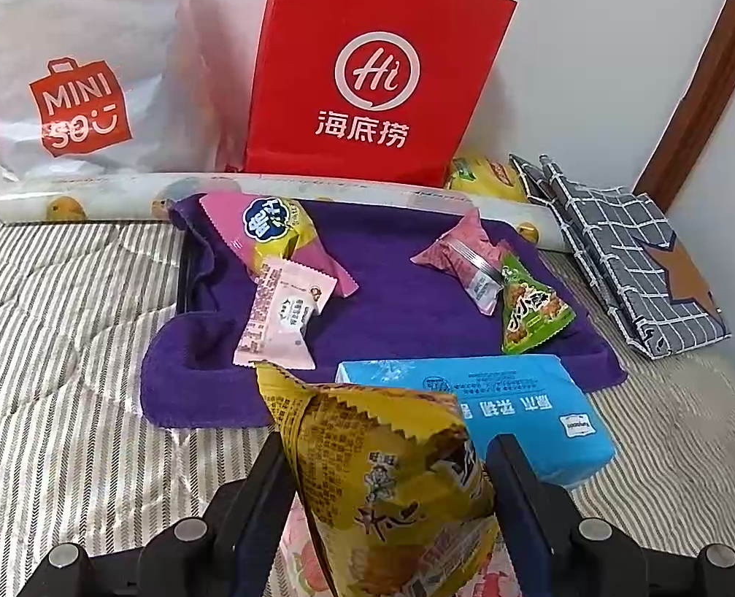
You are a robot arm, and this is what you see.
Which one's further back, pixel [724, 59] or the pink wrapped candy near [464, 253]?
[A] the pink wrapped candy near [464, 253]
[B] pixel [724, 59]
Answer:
B
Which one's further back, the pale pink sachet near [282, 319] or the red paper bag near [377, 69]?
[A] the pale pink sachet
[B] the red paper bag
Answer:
B
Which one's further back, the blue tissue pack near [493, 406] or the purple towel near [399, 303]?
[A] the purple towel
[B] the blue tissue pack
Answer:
A
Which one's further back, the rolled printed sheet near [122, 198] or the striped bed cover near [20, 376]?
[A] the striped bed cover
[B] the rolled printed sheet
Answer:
B
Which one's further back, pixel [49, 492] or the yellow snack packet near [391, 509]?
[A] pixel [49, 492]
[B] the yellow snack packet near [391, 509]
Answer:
A
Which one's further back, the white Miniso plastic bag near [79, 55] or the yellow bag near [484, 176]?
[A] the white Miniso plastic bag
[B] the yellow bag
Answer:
B
